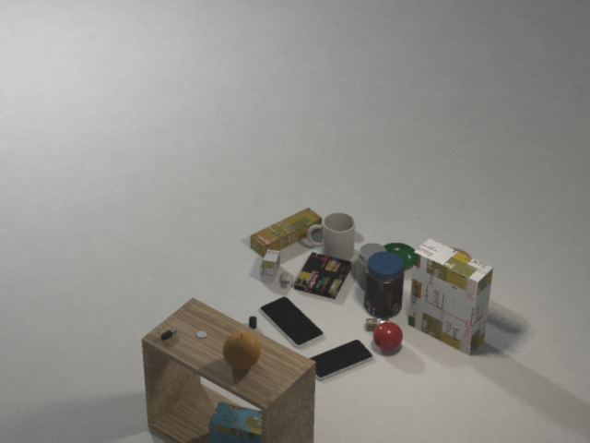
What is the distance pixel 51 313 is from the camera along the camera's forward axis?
3.234m

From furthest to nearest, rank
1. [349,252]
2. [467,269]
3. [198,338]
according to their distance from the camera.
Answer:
1. [349,252]
2. [467,269]
3. [198,338]

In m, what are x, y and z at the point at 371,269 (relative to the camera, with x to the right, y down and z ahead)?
(0.170, 0.107, 3.165)

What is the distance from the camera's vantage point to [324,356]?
10.239ft

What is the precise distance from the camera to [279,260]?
11.031ft

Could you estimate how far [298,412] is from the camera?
2.785m

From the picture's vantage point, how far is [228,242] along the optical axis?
135.51 inches

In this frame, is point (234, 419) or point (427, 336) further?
point (427, 336)

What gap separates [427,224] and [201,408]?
0.826 meters

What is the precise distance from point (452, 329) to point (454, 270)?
164mm

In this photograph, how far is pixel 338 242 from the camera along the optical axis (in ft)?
10.980

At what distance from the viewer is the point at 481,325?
312.7cm

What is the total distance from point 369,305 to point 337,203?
0.419 m

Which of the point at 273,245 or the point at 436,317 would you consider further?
the point at 273,245

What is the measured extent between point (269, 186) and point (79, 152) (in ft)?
1.691

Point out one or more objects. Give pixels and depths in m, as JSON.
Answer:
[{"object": "box", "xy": [285, 232], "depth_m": 3.414}, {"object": "mug", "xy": [336, 235], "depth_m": 3.336}]

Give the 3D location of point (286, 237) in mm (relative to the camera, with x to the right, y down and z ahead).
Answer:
(-21, 38, 3411)

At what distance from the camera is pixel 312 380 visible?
278.2 cm
